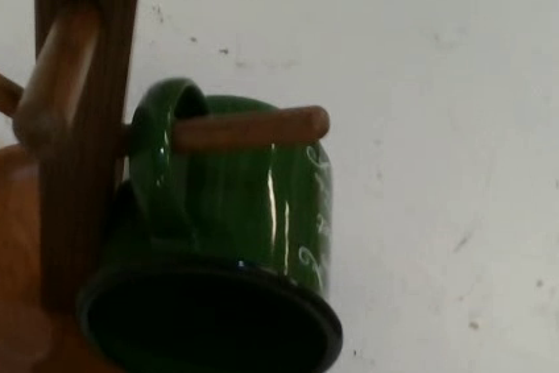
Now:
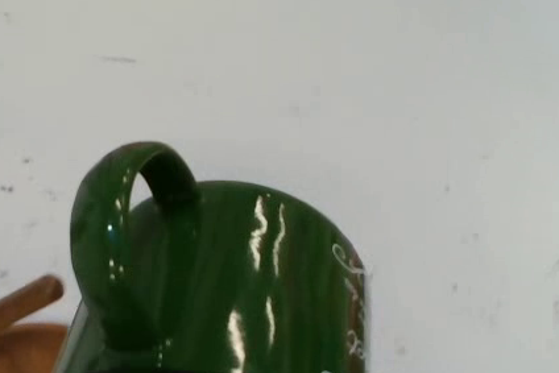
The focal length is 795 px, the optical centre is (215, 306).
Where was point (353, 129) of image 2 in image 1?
[485, 87]
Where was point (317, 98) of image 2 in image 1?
[457, 39]
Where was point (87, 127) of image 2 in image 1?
out of view
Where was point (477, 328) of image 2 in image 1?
[550, 331]
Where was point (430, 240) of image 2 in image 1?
[528, 229]
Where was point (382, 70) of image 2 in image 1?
[527, 40]
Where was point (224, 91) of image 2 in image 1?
out of view
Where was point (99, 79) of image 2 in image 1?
out of view
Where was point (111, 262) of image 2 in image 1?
moved
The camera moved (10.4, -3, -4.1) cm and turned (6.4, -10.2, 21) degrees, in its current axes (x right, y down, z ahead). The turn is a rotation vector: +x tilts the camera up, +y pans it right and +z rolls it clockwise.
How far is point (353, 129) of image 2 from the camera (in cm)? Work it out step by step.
In image 1: (485, 87)
Lens distortion: small
Without the rotation = (485, 87) rotated by (-6.4, 10.2, -21) degrees = (552, 56)
Shift in x = 552 - 353 = 199 px
Pixels from centre = 552 - 215 = 337 px
Depth = (focal length * move right - pixels from centre * move ahead) / shift = (795 * 10.4 - 337 * (-4.1)) / 199 = (8268 - (-1381.7)) / 199 = 9649.7 / 199 = 48.5 cm
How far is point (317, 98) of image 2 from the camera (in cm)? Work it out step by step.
In image 1: (457, 39)
Lens distortion: small
Without the rotation = (457, 39) rotated by (-6.4, 10.2, -21) degrees = (504, 25)
Shift in x = 504 - 317 = 187 px
Pixels from centre = 504 - 215 = 289 px
Depth = (focal length * move right - pixels from centre * move ahead) / shift = (795 * 10.4 - 289 * (-4.1)) / 187 = (8268 - (-1184.9)) / 187 = 9452.9 / 187 = 50.6 cm
